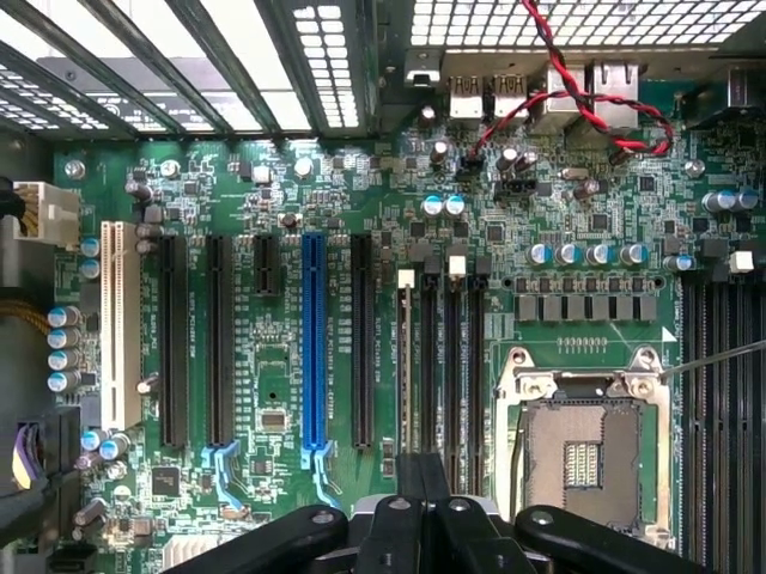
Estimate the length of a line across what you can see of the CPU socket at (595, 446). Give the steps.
Actual size ≈ 7.7 cm
Edges: (495, 448), (670, 446)
Size in the image = √((670 - 495)² + (448 - 446)²) = 175 px
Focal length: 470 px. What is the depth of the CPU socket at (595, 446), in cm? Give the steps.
Distance = focal length · actual size / size in the image = 470 · 7.7 / 175 = 20.7 cm
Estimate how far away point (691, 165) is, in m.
0.20
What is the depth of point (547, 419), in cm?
20.3
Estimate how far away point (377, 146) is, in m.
0.20
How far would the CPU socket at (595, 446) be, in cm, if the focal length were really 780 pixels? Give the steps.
Distance = focal length · actual size / size in the image = 780 · 7.7 / 175 = 34.3 cm
